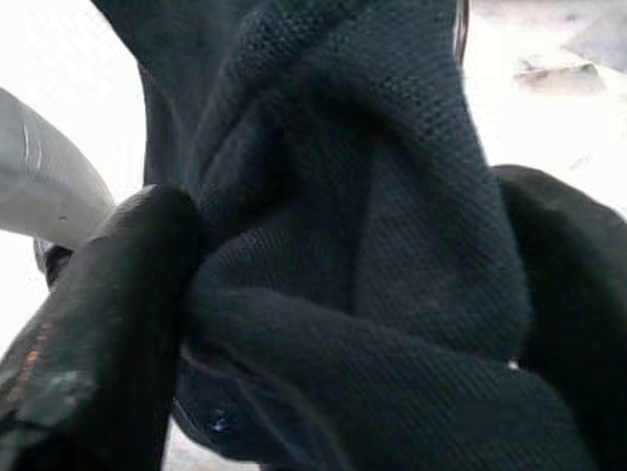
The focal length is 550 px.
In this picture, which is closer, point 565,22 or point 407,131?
point 407,131

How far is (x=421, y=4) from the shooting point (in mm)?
61

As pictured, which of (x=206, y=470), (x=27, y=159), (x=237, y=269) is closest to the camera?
(x=237, y=269)

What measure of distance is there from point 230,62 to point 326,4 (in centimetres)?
1.5

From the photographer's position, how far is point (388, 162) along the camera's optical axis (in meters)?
0.07

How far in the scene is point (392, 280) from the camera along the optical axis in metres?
0.07

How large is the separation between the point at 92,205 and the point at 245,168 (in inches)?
14.96

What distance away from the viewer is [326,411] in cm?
6.3

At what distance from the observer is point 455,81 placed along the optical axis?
0.06 m

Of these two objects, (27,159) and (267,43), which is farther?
(27,159)

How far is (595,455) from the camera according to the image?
0.205ft

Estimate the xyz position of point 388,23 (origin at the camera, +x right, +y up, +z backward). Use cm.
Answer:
(0.8, 2.3, -6.1)

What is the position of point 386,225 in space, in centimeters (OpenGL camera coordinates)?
(0.9, 0.1, -6.7)

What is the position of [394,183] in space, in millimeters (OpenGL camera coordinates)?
(10, 6, -65)

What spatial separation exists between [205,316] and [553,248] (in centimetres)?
4.8

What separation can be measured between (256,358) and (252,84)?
36 mm

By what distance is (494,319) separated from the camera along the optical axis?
2.46 inches

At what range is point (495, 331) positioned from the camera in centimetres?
6.3

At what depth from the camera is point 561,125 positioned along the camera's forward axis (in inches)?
42.62

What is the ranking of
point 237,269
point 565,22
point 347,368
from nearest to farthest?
1. point 347,368
2. point 237,269
3. point 565,22

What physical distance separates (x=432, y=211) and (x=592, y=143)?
115.1 centimetres

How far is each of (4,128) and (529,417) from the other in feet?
1.18

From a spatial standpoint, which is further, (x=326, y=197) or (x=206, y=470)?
(x=206, y=470)
